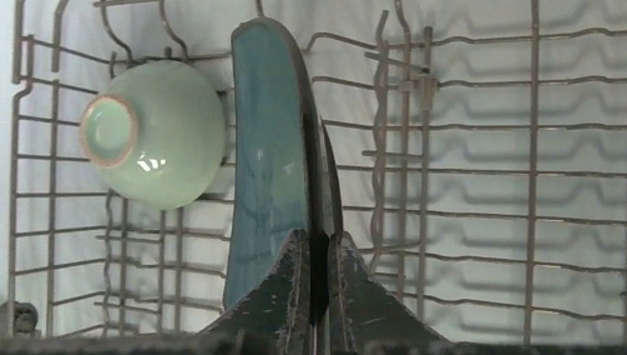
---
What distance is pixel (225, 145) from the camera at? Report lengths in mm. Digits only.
425
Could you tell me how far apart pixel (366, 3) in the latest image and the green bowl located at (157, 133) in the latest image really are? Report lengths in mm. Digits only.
176
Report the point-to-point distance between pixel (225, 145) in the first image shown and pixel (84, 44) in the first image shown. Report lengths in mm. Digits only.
179
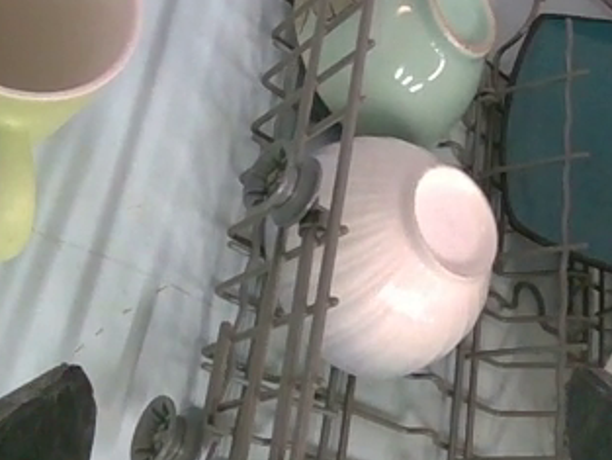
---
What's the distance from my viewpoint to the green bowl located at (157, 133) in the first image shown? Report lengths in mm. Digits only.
383
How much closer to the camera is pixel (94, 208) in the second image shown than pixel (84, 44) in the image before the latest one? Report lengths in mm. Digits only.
134
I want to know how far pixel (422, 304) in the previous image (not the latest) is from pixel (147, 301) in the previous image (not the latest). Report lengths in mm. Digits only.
234
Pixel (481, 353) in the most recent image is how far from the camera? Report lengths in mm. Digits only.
468
